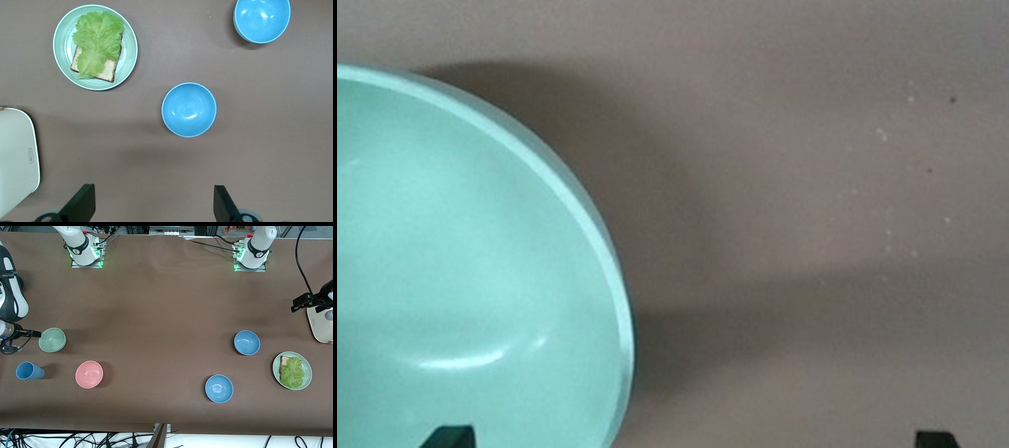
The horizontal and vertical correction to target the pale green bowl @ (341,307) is 0.11 m left and 0.01 m up.
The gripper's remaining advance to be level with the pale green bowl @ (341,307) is 0.07 m.
